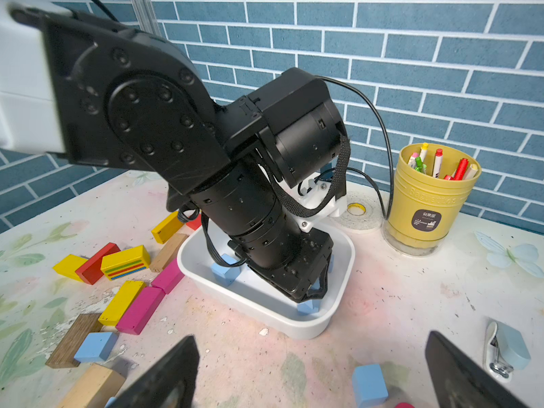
Question: tcp to the tray near (304, 329) along the approach axis, how far
(in cm)
Answer: Approx. 12.4 cm.

Question: how far do my fingers have to go to hit the stapler near (507, 349), each way
(in cm)
Answer: The move is 23.2 cm to the right, 16.4 cm down and 11.1 cm forward.

Question: In the gripper's own frame, where vertically is the blue cube near (369, 385) compared with the gripper's line of pointing (cm)?
Answer: Nudge it 18.4 cm down.

Question: Along the approach vector, what's the offset from the TCP to the tape roll near (357, 212) (cm)?
Answer: Around 38.9 cm to go.

Question: Looking down from my wrist, is the blue cube near (369, 385) off to my left?
Answer: nope

Question: What forward advance puts the fingertips level with the blue cube near (369, 385) (cm)?
Answer: Roughly 8.4 cm.

